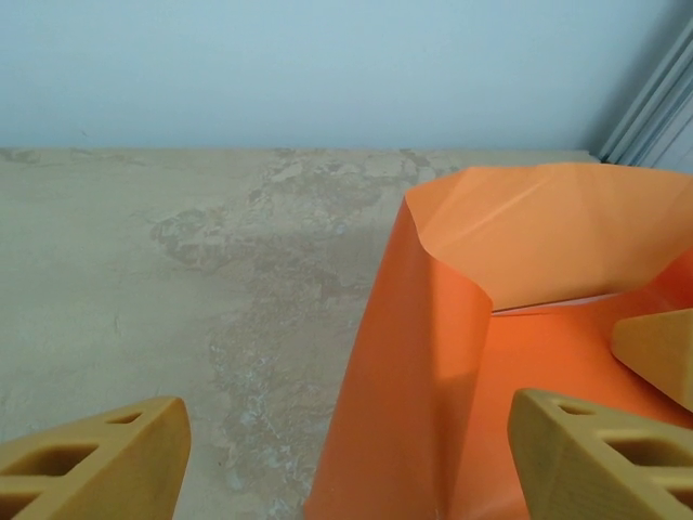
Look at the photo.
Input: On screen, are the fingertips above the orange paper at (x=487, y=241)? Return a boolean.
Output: False
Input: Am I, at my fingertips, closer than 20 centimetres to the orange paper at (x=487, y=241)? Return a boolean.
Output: True
